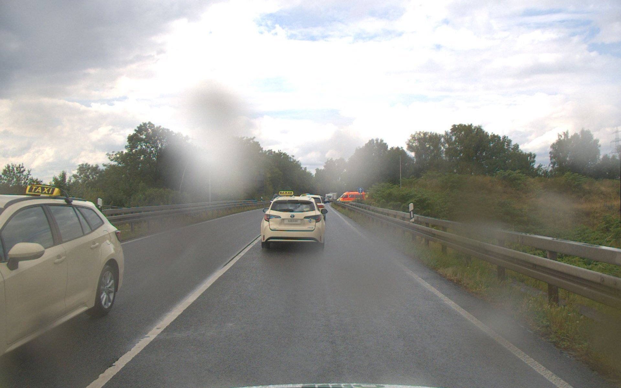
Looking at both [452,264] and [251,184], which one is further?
[251,184]

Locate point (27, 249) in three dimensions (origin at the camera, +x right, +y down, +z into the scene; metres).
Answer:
(-2.65, 0.52, 4.80)

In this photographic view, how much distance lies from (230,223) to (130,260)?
18939 millimetres

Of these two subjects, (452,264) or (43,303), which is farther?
(452,264)

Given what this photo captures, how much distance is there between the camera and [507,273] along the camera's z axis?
9.26m

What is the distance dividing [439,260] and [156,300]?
6.74 meters

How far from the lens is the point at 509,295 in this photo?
7.90 meters

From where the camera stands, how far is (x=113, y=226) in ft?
23.8

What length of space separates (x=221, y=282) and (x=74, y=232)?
3785 millimetres

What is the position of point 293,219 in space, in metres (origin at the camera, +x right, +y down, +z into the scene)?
(-0.57, 0.71, 13.49)

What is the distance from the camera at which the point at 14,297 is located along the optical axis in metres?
4.42

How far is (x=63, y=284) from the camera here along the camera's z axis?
209 inches

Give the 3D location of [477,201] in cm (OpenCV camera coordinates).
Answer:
(1403, 91, 4531)

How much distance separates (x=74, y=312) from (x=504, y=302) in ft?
18.6

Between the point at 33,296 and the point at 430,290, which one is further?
the point at 430,290

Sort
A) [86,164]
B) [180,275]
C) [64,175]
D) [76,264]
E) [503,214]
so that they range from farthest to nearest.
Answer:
[86,164], [64,175], [503,214], [180,275], [76,264]

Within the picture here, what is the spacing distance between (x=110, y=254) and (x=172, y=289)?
199 cm

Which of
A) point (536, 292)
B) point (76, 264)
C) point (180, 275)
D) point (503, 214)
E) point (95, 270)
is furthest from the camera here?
point (503, 214)

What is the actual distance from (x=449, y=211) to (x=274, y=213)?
108ft

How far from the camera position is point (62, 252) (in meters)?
5.27

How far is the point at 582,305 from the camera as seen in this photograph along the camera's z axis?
24.7ft

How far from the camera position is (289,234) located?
1344cm

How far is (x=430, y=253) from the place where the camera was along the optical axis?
1225 centimetres
